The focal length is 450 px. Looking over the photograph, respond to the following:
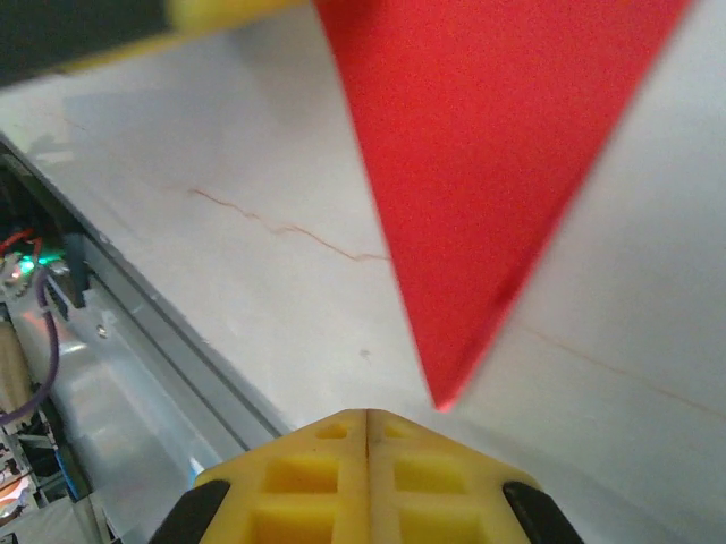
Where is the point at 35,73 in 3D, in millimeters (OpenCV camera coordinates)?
(-44, -27, 60)

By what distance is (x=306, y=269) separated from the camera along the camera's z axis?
123 mm

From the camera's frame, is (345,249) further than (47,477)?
No

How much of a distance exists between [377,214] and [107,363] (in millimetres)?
304

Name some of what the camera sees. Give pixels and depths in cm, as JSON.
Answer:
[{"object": "red paper", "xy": [477, 170], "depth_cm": 7.8}]

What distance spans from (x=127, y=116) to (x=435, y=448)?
16.9cm

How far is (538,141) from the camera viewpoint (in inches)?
2.73

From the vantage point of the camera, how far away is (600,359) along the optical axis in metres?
0.074

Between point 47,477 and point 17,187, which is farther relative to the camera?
point 47,477

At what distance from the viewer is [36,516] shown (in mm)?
2549

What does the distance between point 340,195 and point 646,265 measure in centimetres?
6.4

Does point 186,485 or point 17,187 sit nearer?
point 186,485

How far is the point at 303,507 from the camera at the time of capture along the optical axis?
5.9cm

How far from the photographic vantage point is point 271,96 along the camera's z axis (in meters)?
0.111

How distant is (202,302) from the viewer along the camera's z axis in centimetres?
17.8

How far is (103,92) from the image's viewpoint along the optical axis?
18.2 centimetres

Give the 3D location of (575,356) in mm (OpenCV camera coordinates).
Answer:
(37, 15, 77)

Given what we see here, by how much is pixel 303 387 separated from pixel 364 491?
85 mm
